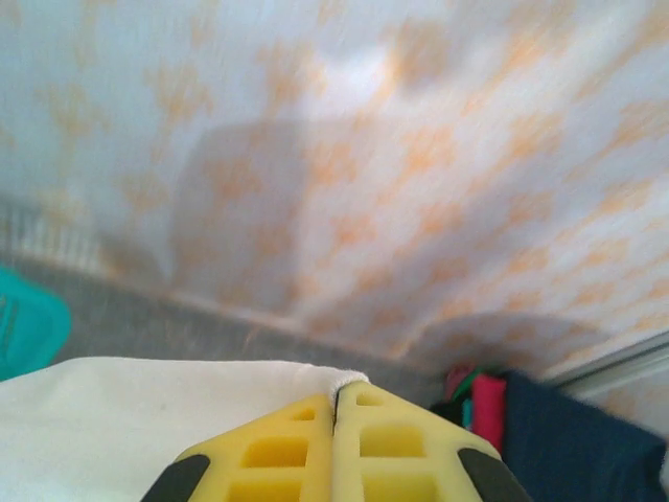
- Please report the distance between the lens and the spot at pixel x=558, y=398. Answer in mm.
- 529 millimeters.
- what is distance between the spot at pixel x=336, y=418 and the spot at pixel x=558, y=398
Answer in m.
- 0.565 meters.
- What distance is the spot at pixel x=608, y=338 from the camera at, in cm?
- 65.7 centimeters.
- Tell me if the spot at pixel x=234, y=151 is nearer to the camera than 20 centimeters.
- No.
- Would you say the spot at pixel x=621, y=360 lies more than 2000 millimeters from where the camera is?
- No.
